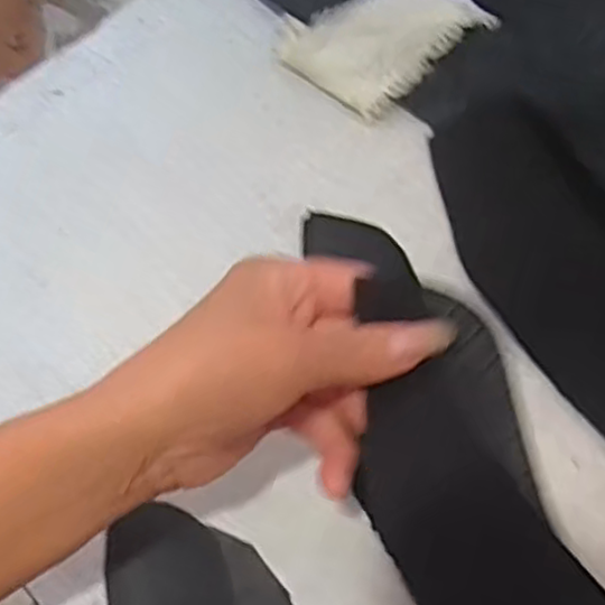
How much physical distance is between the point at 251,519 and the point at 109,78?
0.870 ft

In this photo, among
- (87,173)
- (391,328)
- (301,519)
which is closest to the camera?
(391,328)

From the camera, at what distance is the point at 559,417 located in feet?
1.156

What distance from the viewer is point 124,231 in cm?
41.2

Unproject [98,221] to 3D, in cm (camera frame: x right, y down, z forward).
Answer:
(-10.7, -4.3, 41.5)

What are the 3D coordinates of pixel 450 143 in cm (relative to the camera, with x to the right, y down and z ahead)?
(7.7, -8.2, 41.0)

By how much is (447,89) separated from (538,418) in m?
0.181

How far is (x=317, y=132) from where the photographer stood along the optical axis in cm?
43.1

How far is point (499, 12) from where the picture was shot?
424 millimetres

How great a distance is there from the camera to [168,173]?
42.7cm

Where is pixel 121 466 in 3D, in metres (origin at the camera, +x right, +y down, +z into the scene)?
(-0.058, 0.052, 0.250)

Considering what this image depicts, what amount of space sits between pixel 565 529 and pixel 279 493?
0.124m

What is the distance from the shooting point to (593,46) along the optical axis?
0.403 metres

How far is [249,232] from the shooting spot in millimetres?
408

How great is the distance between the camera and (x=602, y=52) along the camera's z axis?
15.73 inches

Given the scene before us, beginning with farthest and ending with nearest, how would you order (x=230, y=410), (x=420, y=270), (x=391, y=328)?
(x=420, y=270) > (x=391, y=328) > (x=230, y=410)

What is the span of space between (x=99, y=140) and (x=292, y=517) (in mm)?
233

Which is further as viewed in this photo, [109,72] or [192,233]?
[109,72]

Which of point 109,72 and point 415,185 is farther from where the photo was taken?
point 109,72

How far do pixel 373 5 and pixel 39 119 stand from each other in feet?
0.637

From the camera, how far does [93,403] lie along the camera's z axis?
252 millimetres

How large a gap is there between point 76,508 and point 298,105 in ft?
0.869
